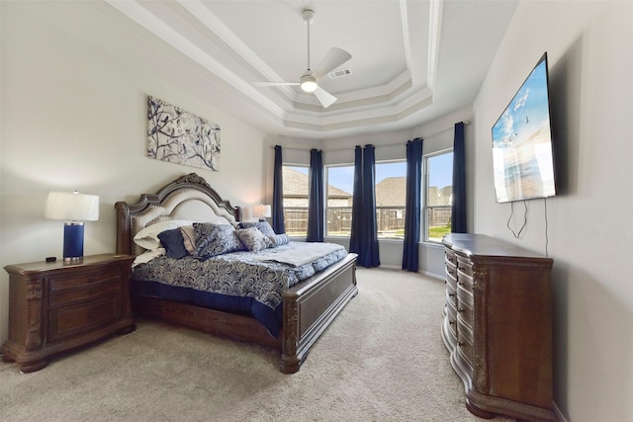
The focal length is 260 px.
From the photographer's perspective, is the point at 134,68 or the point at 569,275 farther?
the point at 134,68

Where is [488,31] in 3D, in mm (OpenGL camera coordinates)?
(1643, 1723, -2504)

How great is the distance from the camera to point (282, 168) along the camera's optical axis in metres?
5.69

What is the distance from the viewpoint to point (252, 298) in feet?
7.04

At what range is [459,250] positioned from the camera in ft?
5.90

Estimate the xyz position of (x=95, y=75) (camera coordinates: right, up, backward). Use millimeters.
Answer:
(-2273, 1393, -2689)

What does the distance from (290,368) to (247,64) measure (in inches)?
148

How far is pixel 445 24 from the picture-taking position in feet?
7.92

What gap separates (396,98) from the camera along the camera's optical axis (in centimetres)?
458

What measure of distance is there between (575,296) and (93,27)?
13.8ft

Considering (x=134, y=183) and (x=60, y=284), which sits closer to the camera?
(x=60, y=284)

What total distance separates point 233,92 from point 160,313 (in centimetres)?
307

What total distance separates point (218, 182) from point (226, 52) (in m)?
1.90

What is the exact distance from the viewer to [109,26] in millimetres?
2463

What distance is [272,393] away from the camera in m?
1.69

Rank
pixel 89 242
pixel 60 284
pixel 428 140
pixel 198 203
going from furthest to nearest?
pixel 428 140
pixel 198 203
pixel 89 242
pixel 60 284

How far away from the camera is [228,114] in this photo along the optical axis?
14.8 feet

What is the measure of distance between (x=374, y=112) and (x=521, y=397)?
4.57m

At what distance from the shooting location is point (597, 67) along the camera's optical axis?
120cm

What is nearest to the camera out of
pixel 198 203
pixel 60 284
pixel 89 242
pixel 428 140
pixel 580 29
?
pixel 580 29

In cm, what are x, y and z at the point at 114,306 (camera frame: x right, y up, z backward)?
(-185, -88, -240)

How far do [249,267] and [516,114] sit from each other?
2.33 m

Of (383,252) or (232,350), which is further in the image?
(383,252)
